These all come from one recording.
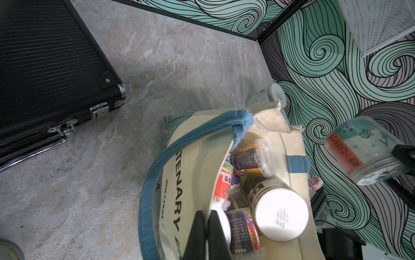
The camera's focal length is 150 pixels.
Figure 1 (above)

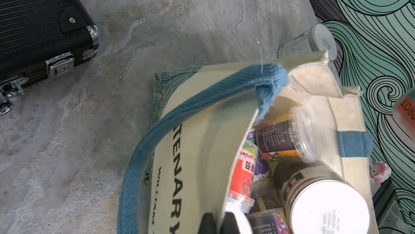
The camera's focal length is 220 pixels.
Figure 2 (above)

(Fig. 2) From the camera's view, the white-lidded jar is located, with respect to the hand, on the right.
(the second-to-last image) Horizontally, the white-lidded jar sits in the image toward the right.
